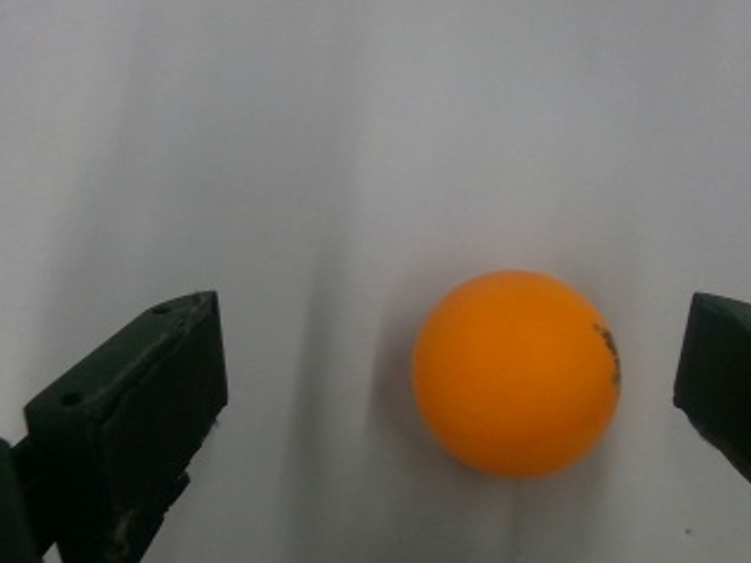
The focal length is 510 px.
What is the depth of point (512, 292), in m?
0.093
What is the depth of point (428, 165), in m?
0.132
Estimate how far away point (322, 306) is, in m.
0.129
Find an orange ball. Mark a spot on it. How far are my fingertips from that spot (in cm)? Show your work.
Where the fingertips would meet: at (449, 315), depth ≈ 11.4 cm
Orange ball: at (515, 353), depth ≈ 8.8 cm
Forward = object depth − fingertip depth = 8.8 − 11.4 = -2.6 cm
Right of the fingertips ≈ 0.9 cm
Down from the fingertips ≈ 0.5 cm
Straight-line distance = √(forward² + right² + down²) = √((-2.6)² + 0.9² + 0.5²) = 2.8 cm
